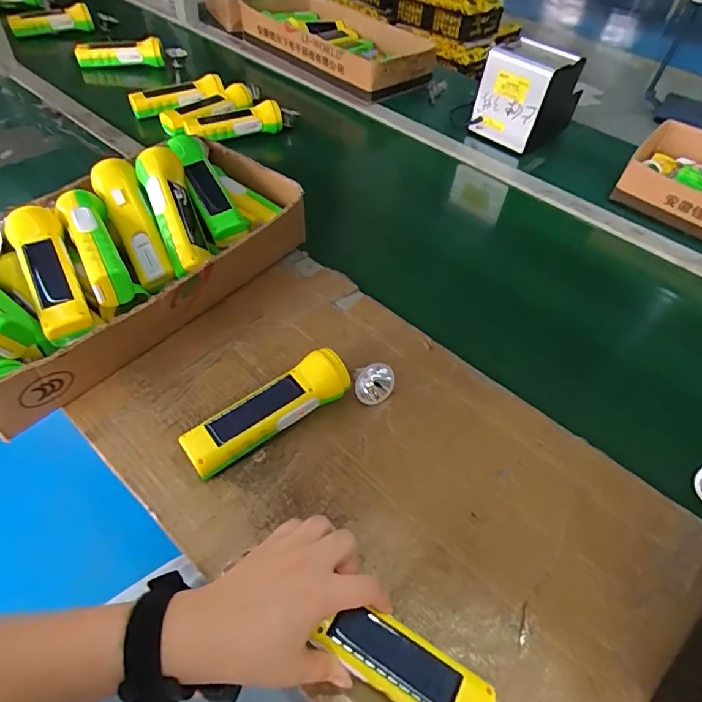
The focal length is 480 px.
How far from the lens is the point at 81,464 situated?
4.360ft

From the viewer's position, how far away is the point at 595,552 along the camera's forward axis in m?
0.412

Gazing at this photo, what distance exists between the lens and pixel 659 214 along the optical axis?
2.514 ft

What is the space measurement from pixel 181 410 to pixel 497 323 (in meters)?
0.829

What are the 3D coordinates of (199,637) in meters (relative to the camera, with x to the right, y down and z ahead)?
(-0.090, 0.170, 0.283)

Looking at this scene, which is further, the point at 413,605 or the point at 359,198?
the point at 359,198

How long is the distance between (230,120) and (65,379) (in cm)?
55.0

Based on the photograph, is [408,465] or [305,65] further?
[305,65]

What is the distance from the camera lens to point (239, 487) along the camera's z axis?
426mm

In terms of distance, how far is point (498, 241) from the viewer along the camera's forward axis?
3.422 ft

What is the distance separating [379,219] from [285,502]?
0.805 metres

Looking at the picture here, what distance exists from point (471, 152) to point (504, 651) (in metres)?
0.782

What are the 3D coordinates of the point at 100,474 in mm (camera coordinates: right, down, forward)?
(-696, 343, 1327)

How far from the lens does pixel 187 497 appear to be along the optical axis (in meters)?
0.419

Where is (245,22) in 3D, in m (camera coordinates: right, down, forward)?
(-0.239, -0.745, 1.086)

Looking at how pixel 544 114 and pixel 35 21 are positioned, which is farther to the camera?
pixel 35 21

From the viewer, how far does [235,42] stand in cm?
114.0

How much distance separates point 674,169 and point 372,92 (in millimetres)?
568

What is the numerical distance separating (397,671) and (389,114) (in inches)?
37.84

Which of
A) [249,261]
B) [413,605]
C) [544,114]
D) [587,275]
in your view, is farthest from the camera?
[587,275]

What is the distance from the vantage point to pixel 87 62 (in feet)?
3.065

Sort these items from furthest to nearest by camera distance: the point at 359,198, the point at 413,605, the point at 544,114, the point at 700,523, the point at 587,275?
the point at 359,198 → the point at 587,275 → the point at 544,114 → the point at 700,523 → the point at 413,605

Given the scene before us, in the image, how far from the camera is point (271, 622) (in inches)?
11.53
